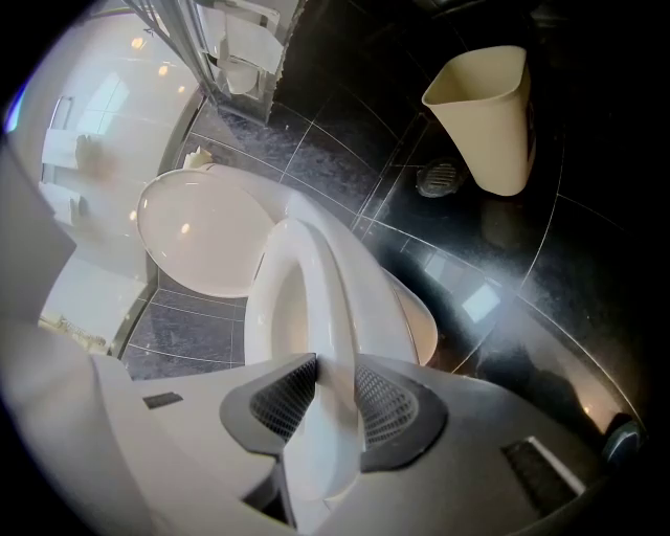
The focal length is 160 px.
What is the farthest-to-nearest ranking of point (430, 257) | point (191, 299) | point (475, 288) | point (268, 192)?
point (191, 299)
point (430, 257)
point (268, 192)
point (475, 288)

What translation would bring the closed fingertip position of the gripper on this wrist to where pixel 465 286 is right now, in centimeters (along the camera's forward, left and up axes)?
(24.7, -35.4, 2.0)

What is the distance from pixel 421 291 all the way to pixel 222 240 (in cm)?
59.6

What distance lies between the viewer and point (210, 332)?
55.0 cm

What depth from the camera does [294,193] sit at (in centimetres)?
44.0

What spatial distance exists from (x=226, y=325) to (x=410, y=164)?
1.096 m

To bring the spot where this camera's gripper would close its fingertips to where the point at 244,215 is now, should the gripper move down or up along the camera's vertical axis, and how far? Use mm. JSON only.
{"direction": "up", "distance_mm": 201}

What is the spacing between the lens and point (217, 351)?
1.654 ft

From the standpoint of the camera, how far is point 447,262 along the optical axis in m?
0.406

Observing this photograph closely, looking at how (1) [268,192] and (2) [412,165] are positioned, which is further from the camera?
(2) [412,165]

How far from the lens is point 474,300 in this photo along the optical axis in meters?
0.325

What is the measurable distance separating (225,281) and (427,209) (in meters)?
0.699

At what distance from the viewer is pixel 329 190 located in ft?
2.128

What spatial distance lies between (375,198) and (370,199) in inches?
1.30

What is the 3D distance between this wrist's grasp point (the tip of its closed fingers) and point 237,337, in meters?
0.703

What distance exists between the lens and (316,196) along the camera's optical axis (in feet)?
2.113

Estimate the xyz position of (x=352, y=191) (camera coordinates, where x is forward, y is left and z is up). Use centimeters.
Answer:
(69.1, -7.9, 39.0)

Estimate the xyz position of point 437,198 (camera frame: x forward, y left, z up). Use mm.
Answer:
(460, -349, 260)

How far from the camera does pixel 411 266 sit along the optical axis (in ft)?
1.631

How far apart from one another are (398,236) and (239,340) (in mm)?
794

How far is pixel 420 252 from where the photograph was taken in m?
0.481

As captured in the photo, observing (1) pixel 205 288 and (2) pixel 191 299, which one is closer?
(1) pixel 205 288

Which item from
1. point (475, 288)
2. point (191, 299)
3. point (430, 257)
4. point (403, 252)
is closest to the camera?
point (475, 288)

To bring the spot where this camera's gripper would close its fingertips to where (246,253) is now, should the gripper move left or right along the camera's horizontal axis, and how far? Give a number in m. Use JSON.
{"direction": "left", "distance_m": 0.237}

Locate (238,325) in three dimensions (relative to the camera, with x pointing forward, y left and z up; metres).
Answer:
(0.670, 0.467, -0.245)

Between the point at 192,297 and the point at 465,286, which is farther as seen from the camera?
the point at 192,297

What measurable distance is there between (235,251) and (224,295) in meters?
0.153
